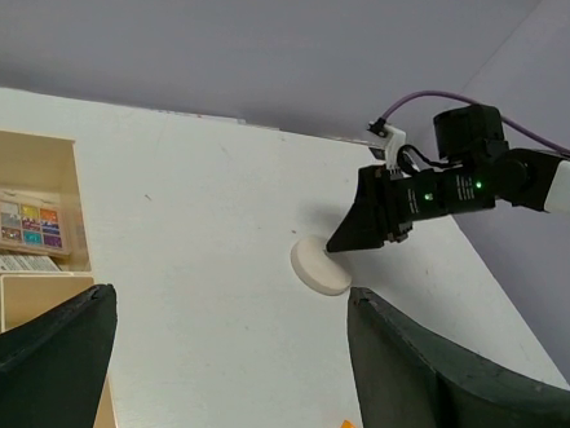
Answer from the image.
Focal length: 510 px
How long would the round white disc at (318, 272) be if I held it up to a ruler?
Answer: 8.5 cm
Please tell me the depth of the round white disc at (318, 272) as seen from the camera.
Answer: 65.7 cm
